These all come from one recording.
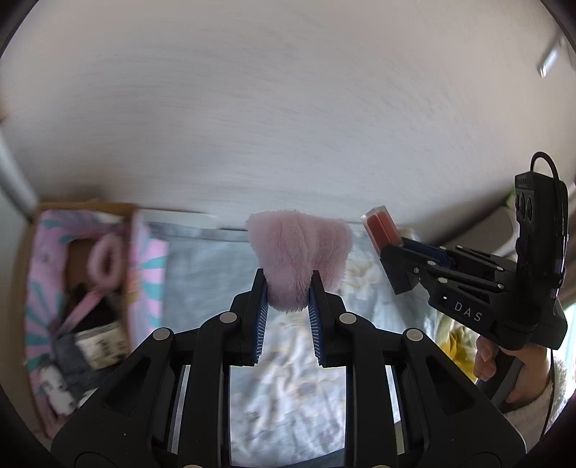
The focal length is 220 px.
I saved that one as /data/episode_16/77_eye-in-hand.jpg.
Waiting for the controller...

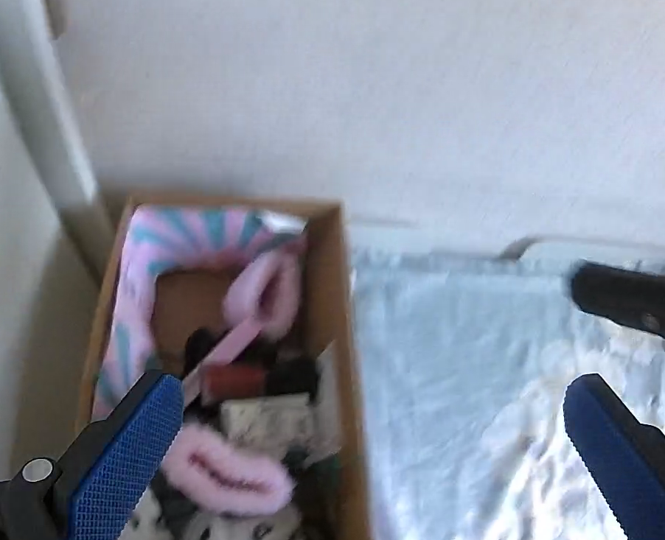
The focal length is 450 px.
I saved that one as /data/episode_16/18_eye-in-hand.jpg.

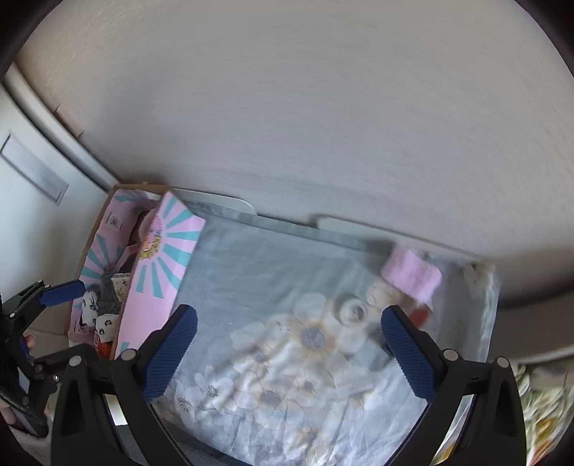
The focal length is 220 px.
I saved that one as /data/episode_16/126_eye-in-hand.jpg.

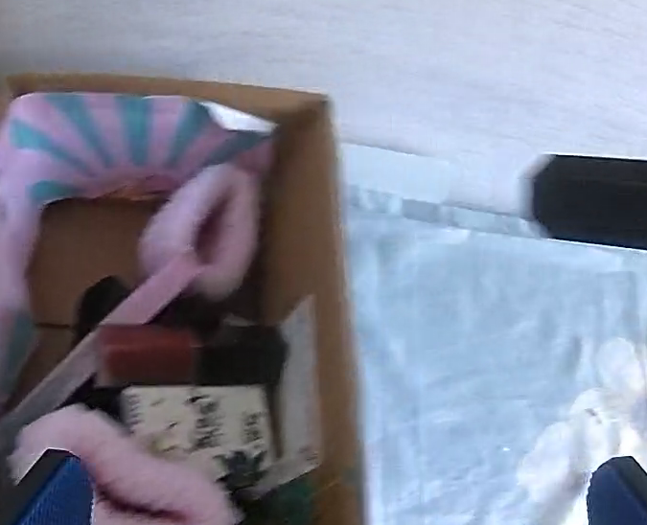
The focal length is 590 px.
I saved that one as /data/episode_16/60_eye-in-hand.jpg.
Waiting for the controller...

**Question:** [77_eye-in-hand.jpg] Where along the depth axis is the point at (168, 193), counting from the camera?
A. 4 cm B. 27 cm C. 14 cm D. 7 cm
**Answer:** B.

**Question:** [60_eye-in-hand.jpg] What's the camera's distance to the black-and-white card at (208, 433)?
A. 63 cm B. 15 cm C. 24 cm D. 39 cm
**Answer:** C.

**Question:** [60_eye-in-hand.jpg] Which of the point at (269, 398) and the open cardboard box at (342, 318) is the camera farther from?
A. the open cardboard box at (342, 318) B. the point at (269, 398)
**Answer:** B.

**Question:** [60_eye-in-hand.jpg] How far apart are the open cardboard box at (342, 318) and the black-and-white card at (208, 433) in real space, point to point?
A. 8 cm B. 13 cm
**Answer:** A.

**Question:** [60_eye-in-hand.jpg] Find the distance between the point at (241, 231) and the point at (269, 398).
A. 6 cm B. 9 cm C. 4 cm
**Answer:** B.

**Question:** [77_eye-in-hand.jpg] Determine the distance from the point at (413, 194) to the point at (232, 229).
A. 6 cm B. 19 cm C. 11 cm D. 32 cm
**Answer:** D.

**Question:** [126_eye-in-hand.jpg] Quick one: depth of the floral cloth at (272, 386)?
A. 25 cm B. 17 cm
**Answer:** A.

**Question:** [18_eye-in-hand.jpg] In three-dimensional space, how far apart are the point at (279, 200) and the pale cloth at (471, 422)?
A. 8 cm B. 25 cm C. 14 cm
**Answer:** B.

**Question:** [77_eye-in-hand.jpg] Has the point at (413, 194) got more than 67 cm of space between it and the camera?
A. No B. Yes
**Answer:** A.

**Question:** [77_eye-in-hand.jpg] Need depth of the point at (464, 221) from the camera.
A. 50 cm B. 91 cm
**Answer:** A.

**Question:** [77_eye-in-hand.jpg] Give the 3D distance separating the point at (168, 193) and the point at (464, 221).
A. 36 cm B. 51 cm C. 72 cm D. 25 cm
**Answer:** C.

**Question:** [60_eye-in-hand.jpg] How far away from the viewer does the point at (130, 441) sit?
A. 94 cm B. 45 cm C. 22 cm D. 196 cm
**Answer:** C.

